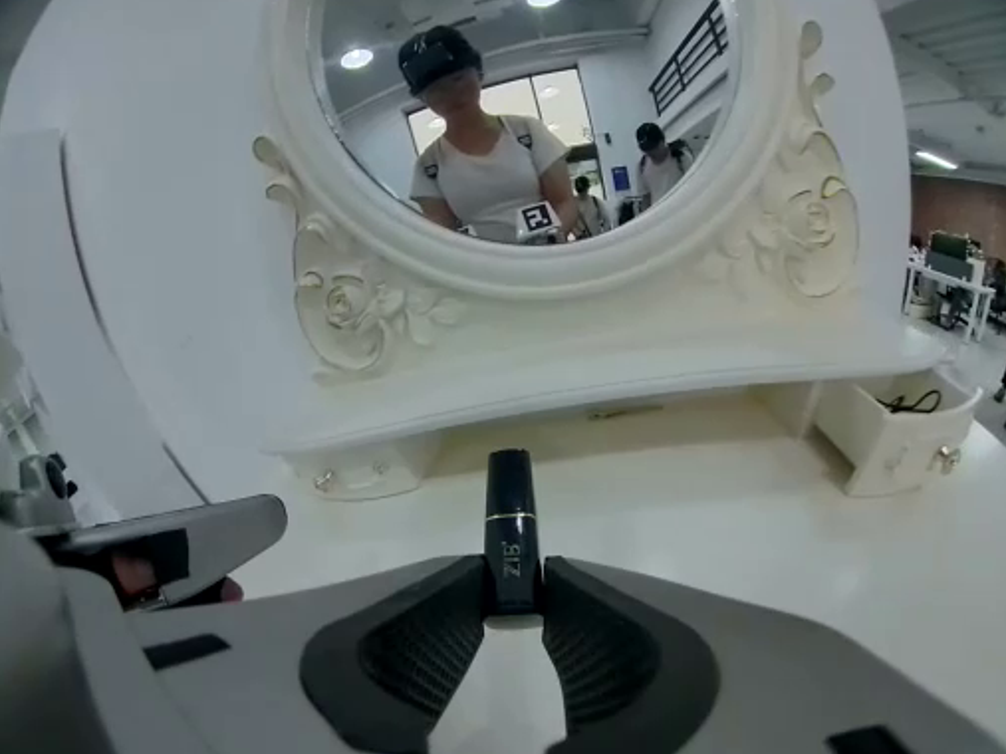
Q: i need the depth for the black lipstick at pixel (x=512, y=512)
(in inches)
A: About 4.8 inches
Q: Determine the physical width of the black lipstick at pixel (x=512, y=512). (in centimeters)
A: About 2.1 centimeters
